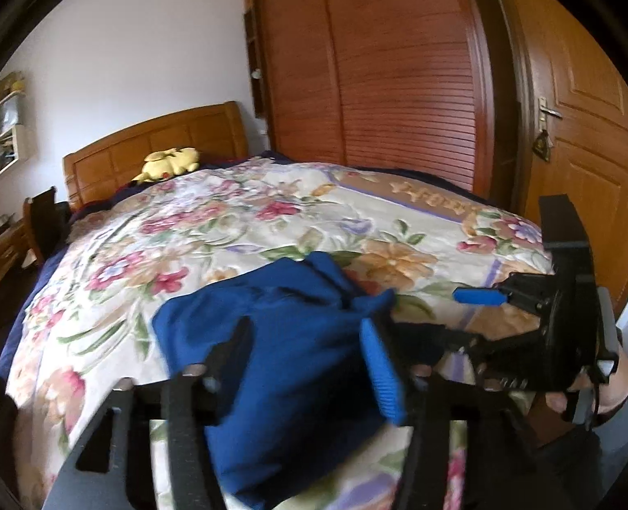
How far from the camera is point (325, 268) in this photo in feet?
1.119

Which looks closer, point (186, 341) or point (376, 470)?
point (376, 470)

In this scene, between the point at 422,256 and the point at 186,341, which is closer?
the point at 186,341

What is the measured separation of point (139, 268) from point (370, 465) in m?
0.607

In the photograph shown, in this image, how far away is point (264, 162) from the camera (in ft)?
4.522

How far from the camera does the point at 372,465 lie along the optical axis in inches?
5.80

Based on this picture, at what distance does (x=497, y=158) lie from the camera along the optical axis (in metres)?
0.587

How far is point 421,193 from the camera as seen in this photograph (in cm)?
62.7

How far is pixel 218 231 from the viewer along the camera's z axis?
2.066 feet

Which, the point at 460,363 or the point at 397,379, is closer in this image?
the point at 397,379

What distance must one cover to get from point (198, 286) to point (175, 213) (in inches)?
23.57

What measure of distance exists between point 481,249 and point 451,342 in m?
0.341

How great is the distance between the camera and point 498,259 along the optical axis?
364mm

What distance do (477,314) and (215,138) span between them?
1813mm

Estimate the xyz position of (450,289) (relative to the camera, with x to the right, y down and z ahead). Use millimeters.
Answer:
(206, 51, 339)

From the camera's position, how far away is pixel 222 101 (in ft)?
5.091

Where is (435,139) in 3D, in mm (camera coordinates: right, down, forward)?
(402, -381, 702)

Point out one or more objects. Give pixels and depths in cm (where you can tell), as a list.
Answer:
- blue garment (290, 353)
- bed (216, 231): 63.1 cm
